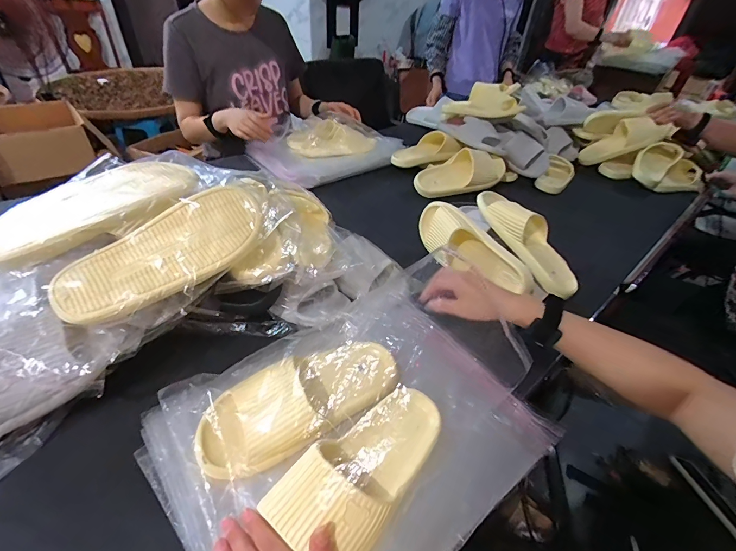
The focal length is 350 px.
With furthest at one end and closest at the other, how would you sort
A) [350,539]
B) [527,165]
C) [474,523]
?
1. [527,165]
2. [474,523]
3. [350,539]

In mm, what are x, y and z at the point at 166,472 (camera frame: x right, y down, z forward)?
(-212, 207, 369)

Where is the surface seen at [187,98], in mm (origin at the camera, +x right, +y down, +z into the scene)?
(-563, -551, 1096)

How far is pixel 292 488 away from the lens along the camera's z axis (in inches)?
13.17

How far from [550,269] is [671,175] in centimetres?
78.9

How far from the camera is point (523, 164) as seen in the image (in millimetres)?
1033

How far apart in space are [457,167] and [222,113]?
69.2cm

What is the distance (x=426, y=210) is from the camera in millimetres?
726

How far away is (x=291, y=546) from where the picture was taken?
31.1cm

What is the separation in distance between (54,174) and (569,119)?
2.212m

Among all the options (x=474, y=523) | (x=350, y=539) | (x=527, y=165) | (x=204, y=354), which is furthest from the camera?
(x=527, y=165)

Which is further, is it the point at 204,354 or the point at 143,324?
the point at 204,354

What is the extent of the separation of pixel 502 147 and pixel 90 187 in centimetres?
96.6

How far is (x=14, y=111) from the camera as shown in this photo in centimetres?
179.8

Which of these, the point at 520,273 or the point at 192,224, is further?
the point at 520,273

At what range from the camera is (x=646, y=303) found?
998 millimetres

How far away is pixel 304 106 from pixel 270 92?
207mm

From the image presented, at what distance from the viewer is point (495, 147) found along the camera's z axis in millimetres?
1002

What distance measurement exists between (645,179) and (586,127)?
254mm

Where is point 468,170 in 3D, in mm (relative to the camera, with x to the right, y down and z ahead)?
(271, -284, 944)

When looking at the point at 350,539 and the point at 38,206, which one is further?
the point at 38,206

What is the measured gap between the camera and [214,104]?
43.93 inches

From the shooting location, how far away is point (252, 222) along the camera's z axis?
465 mm
